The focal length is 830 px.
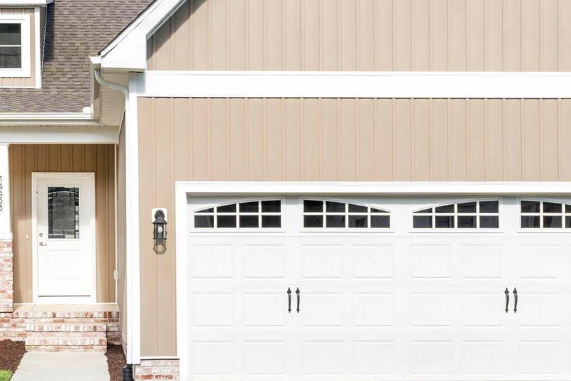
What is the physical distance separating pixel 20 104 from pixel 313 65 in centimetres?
571

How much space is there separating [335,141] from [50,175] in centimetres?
620

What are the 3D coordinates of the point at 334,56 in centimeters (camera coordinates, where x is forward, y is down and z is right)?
(1055, -166, 58)

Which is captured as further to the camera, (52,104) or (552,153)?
(52,104)

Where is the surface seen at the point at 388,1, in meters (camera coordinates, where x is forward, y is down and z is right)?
(10.74, -2.36, 1.24)

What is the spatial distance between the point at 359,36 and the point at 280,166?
189 cm

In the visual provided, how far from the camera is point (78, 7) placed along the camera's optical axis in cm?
1679

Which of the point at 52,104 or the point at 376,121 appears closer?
the point at 376,121

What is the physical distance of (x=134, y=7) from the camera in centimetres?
1709

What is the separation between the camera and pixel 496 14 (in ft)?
36.0

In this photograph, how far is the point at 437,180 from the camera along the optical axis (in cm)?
1078

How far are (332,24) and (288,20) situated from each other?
548mm

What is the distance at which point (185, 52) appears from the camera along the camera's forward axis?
10139 mm

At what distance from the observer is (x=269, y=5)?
10415 mm

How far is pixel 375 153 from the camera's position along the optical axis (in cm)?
1064

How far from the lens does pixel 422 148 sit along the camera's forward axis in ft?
35.3

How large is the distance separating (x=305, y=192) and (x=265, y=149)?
28.7 inches

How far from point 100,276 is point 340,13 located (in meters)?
6.76

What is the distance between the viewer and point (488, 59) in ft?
35.9

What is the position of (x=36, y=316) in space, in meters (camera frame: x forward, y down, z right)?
(12.98, 2.03, -3.98)
